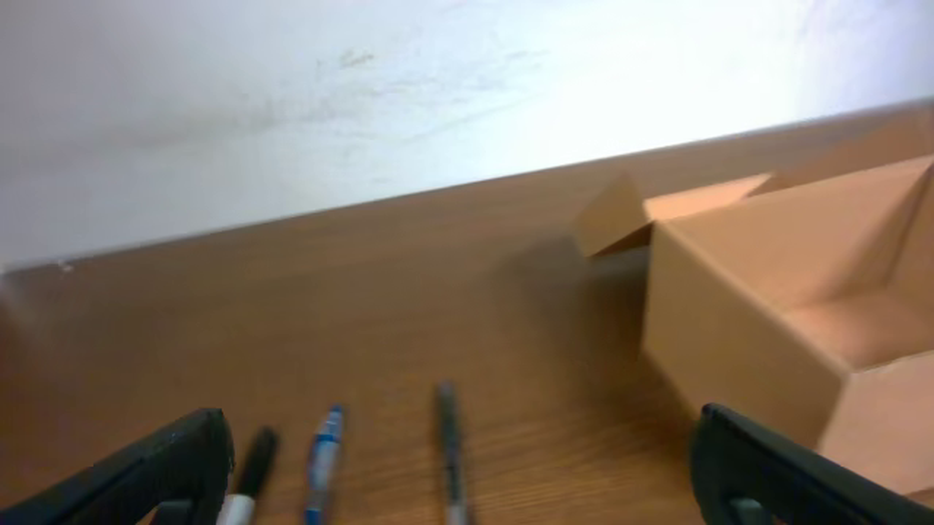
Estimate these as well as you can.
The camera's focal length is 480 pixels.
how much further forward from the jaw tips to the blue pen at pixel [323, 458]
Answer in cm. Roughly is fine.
13 centimetres
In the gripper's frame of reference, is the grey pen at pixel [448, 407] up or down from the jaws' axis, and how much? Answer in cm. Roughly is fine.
14 centimetres down
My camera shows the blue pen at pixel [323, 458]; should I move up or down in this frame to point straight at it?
down
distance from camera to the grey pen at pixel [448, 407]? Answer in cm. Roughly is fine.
30 centimetres
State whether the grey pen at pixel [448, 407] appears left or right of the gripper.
left
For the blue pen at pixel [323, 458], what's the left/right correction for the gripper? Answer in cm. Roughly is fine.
8 centimetres to the left
